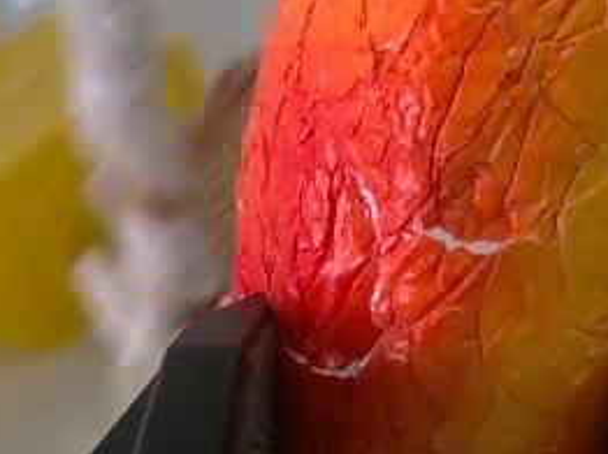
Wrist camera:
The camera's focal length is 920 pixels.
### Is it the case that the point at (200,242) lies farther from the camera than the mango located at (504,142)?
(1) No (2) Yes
(2) Yes

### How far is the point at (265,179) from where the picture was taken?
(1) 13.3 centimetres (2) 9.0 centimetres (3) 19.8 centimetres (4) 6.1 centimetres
(2) 9.0 centimetres

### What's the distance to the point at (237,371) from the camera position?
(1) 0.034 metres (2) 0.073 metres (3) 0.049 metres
(2) 0.073 metres

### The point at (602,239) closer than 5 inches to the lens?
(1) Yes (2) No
(1) Yes

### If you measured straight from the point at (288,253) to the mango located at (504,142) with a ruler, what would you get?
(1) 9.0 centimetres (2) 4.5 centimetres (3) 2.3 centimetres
(3) 2.3 centimetres

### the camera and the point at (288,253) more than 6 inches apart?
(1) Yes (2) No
(2) No

